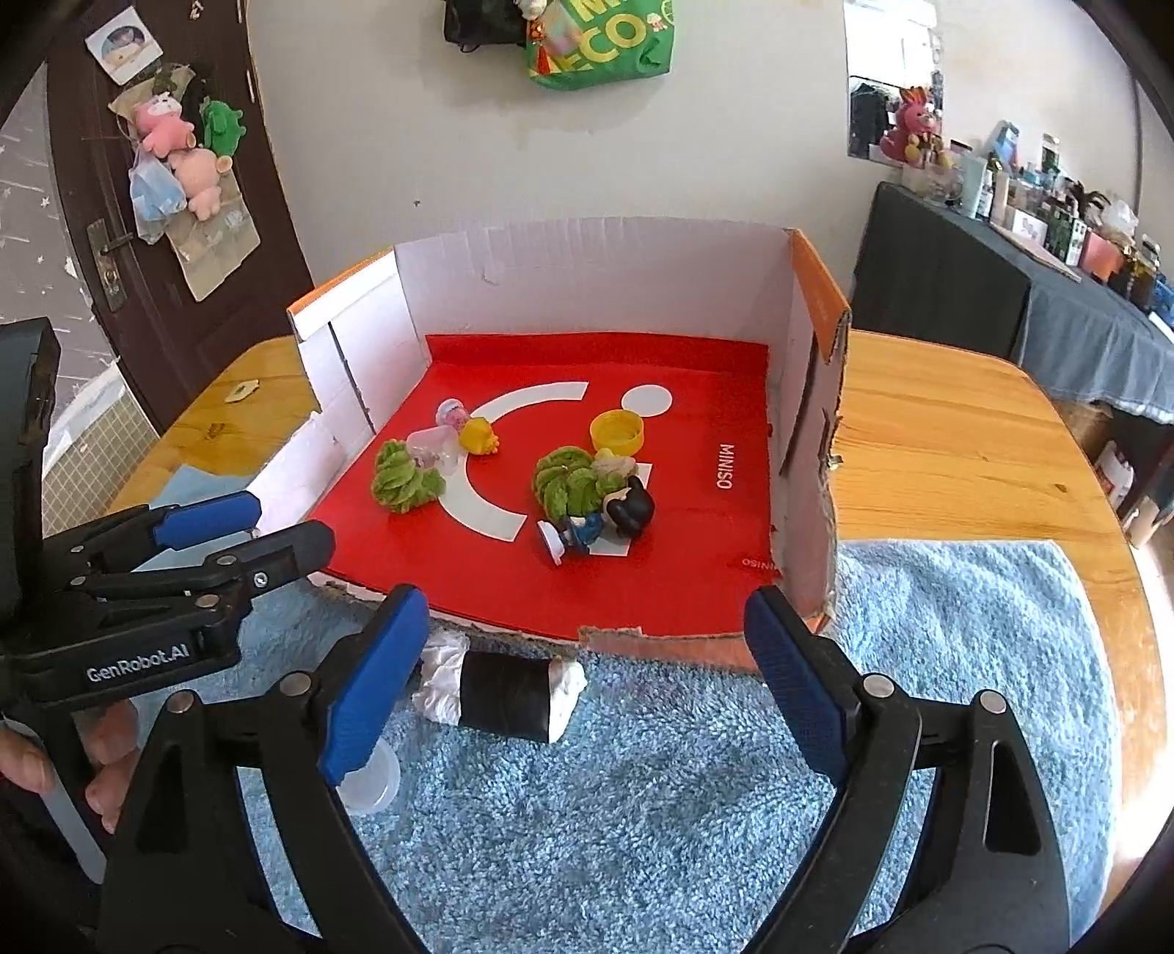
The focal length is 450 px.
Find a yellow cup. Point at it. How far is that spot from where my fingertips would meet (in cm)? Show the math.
Where the fingertips would meet: at (587, 593), depth ~ 12.9 cm
Yellow cup: at (617, 432), depth ~ 25.7 cm
Forward = object depth - fingertip depth = 25.7 - 12.9 = 12.8 cm
Right of the fingertips ~ 1.8 cm
Down from the fingertips ~ -5.7 cm
Distance = sqrt(forward**2 + right**2 + down**2) = sqrt(12.8**2 + 1.8**2 + (-5.7)**2) = 14.1 cm
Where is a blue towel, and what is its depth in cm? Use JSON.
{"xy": [666, 823], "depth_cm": 12.0}
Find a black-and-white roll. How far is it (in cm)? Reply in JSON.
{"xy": [503, 693], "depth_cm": 14.7}
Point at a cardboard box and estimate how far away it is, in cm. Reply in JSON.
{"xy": [393, 332], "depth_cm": 30.8}
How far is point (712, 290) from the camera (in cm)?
25.6
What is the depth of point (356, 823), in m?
0.12
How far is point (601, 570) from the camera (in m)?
0.20
